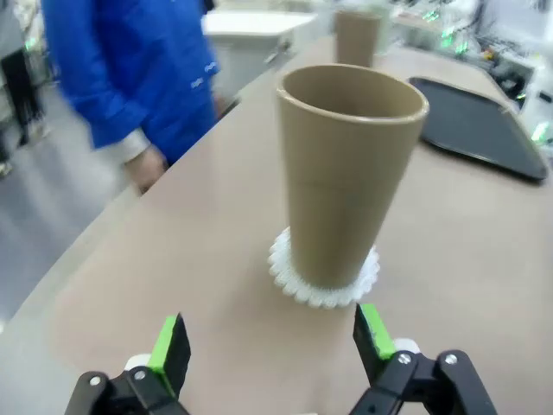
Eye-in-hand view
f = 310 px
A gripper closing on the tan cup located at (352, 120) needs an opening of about three inches.
